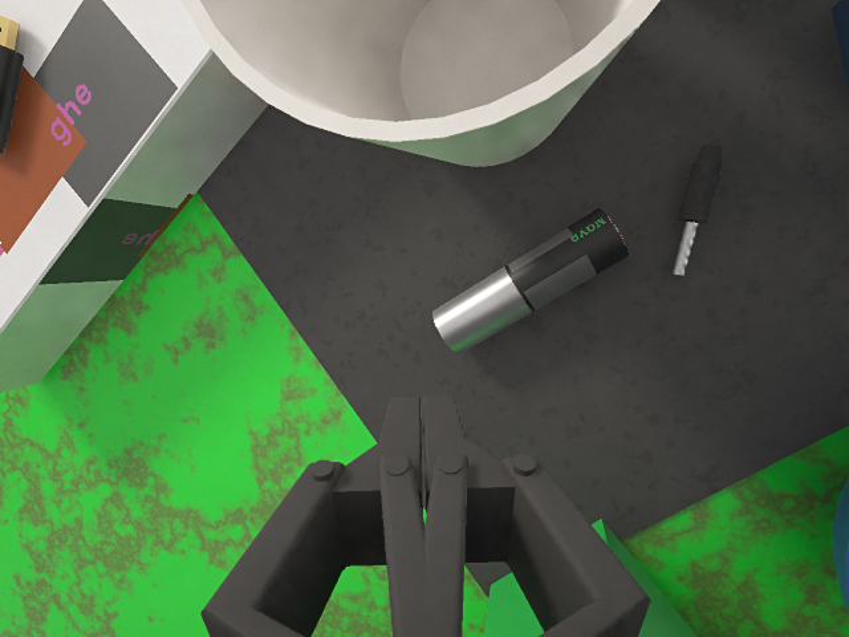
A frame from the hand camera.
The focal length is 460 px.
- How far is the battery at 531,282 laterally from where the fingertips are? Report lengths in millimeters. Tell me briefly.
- Best guess: 36 mm to the right.
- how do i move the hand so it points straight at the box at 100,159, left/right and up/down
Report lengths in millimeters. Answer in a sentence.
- I'd say 108 mm to the left and 59 mm up.
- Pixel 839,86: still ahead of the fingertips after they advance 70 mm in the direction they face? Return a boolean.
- False
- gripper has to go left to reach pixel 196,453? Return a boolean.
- True
